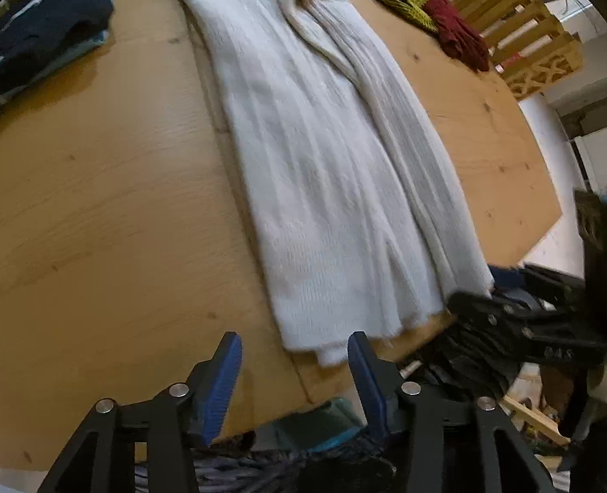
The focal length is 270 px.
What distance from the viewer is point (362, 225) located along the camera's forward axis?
192 millimetres

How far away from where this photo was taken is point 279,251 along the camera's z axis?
176mm

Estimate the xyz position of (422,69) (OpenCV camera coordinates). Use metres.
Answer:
(0.166, -0.251, 0.283)

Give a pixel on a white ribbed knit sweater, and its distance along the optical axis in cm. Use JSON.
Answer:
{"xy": [334, 182], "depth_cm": 18.9}

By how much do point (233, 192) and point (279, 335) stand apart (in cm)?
10.6

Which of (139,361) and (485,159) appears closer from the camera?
(139,361)

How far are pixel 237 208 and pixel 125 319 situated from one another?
0.11 metres

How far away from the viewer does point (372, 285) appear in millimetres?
191

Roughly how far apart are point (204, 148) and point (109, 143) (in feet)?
0.27

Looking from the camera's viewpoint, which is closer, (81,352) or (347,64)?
(81,352)

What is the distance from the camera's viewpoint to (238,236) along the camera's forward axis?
0.587 feet

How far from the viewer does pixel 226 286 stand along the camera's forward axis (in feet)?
0.56

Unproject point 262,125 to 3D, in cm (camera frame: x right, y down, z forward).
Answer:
(-3.0, -9.1, 18.1)

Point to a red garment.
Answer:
(454, 32)

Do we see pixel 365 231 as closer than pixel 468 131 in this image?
Yes

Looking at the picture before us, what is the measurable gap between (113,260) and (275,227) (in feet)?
0.39

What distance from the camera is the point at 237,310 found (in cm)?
17.2

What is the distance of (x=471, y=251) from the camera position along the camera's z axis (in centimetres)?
20.6

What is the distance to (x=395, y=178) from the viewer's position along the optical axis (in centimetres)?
21.1

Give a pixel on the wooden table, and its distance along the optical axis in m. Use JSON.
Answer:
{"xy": [83, 216], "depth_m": 0.146}
